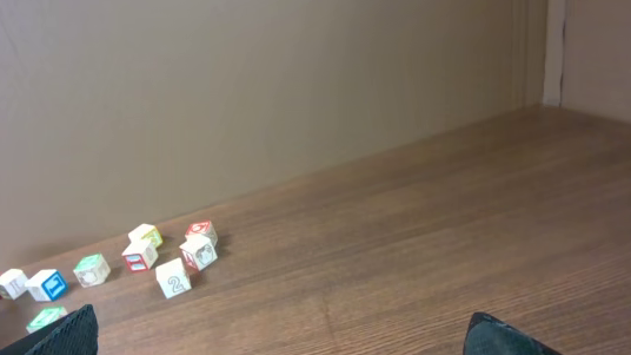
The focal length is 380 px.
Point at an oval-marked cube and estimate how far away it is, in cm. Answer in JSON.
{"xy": [92, 268], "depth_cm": 50.2}
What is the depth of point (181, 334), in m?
0.379
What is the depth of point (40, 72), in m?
0.515
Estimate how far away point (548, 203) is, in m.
0.408
